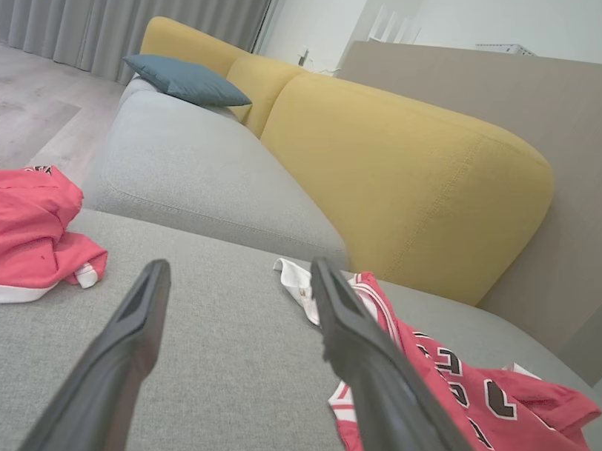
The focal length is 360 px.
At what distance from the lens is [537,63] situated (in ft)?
3.26

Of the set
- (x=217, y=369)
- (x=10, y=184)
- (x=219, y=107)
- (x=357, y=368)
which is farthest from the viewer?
(x=219, y=107)

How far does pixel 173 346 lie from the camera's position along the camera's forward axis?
10.52 inches

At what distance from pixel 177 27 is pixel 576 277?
8.942 feet

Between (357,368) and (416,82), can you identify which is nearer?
(357,368)

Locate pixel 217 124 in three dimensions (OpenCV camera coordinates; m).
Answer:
(-0.300, -0.365, 1.291)

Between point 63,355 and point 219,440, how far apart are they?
118 mm

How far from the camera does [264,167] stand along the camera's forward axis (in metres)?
1.02

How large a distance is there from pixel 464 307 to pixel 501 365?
188 mm

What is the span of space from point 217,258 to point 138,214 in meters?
0.23

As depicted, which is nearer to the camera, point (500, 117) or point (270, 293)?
point (270, 293)

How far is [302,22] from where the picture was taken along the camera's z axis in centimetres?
248.1

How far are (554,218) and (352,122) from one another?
0.52 metres

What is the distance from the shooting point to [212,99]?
166.5cm

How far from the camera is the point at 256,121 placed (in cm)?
175.1

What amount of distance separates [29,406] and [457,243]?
2.502 ft

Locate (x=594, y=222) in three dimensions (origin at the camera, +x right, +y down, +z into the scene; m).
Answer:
(0.574, -0.005, 0.798)

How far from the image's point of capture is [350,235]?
2.942 ft

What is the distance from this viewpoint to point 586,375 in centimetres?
87.7

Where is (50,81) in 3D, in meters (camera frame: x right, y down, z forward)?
(-1.685, -0.989, 2.222)

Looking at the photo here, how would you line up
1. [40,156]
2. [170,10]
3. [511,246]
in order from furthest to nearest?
[170,10] → [40,156] → [511,246]

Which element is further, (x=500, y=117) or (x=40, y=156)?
(x=40, y=156)

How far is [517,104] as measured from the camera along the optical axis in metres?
1.01
